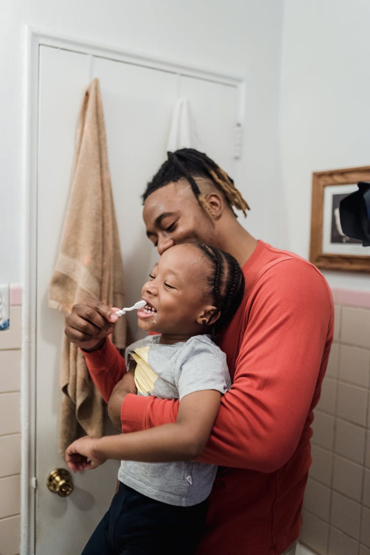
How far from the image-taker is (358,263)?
1.51 m

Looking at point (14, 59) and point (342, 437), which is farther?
point (342, 437)

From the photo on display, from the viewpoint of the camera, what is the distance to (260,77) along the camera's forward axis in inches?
69.5

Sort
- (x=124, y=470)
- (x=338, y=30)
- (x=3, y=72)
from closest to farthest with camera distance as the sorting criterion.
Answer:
(x=124, y=470)
(x=3, y=72)
(x=338, y=30)

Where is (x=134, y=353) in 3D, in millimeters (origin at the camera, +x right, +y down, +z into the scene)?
(-120, 182, 1097)

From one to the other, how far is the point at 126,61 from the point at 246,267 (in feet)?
2.79

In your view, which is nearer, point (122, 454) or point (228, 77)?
point (122, 454)

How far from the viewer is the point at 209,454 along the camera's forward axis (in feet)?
2.81

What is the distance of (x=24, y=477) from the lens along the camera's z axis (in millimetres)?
1410

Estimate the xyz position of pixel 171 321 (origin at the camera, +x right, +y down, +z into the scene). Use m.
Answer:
(-0.03, 0.10, 1.01)

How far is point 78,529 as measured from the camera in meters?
1.53

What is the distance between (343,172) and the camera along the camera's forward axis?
5.07 ft

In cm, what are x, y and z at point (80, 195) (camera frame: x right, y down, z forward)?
(-31, -24, 136)

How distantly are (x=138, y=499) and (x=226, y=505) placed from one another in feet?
0.66

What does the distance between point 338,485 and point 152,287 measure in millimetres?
1084

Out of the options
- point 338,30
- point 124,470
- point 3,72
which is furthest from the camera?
point 338,30

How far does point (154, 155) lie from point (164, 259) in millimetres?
659

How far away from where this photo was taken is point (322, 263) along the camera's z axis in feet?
5.39

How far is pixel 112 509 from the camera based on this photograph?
1.04 meters

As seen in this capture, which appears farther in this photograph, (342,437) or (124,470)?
(342,437)

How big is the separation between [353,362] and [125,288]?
2.67ft

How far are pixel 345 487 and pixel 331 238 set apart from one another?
0.86 metres

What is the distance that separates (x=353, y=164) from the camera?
1523mm
